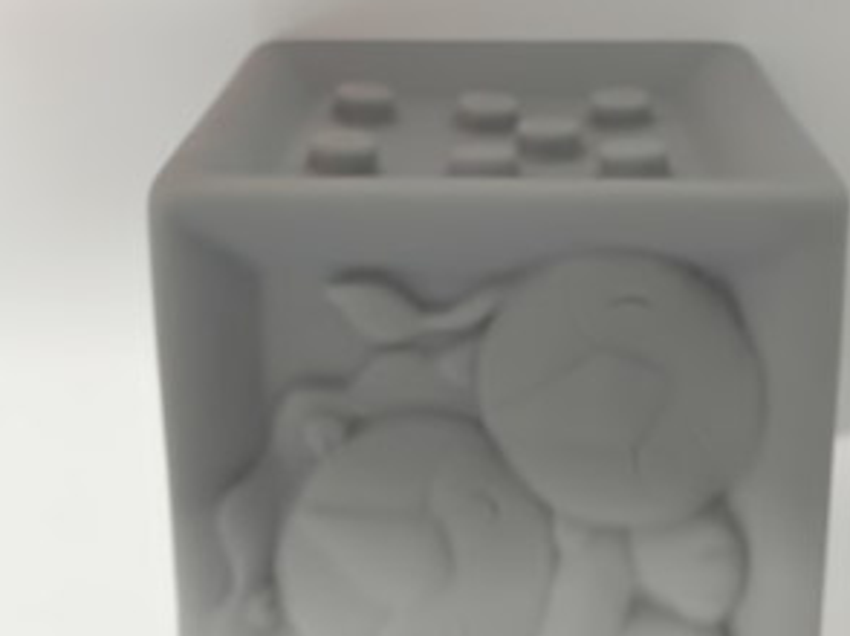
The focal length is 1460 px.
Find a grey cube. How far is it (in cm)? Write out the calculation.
Pixel: (501, 296)
Endpoints: (166, 409), (834, 409)
Span in the image = 834 - 166 = 668 px
Actual span ≈ 5.4 cm
Distance from the camera = focal length × actual span / span in the image = 1460 × 5.4 / 668 = 11.8 cm
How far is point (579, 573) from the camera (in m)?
0.12
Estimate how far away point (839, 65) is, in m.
0.16
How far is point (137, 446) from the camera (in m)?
0.18
